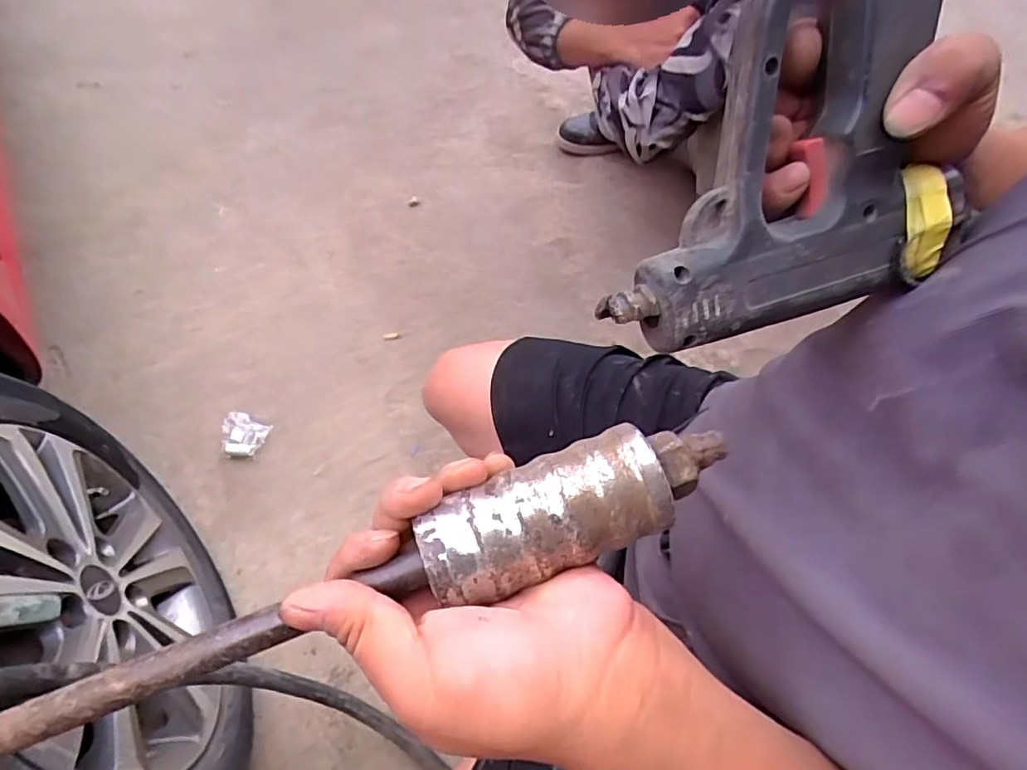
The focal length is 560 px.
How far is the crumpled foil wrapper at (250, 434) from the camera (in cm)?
98.9
